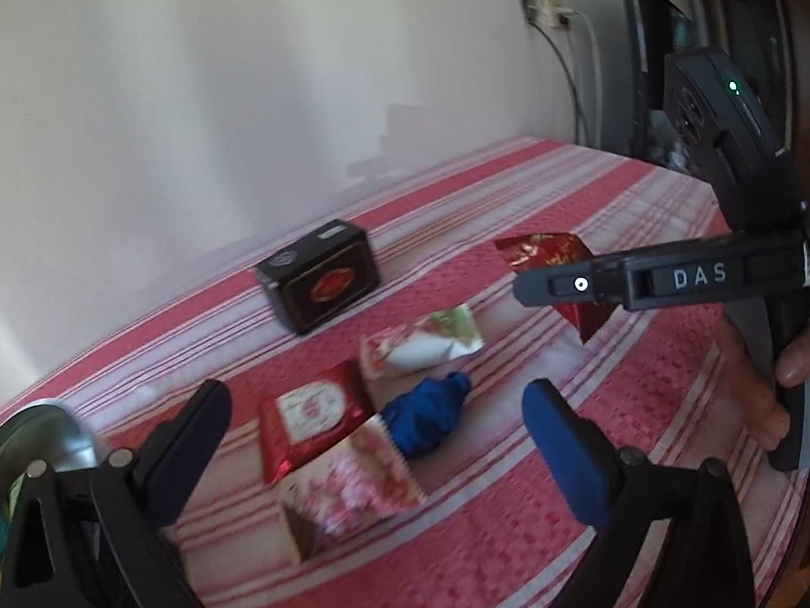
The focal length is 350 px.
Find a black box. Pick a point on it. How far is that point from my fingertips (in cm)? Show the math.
Where the fingertips would meet: pixel (374, 372), depth ≈ 13.1 cm
Black box: pixel (320, 274), depth ≈ 27.4 cm
Forward = object depth − fingertip depth = 27.4 − 13.1 = 14.3 cm
Right of the fingertips ≈ -4.2 cm
Down from the fingertips ≈ -4.0 cm
Total distance = √(forward² + right² + down²) = √(14.3² + (-4.2)² + (-4.0)²) = 15.4 cm
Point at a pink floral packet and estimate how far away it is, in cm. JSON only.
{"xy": [362, 481], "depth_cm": 14.2}
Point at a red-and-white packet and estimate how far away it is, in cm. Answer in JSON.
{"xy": [304, 421], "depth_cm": 17.7}
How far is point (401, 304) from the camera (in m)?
0.29
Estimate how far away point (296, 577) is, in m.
0.13
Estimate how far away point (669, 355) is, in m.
0.17
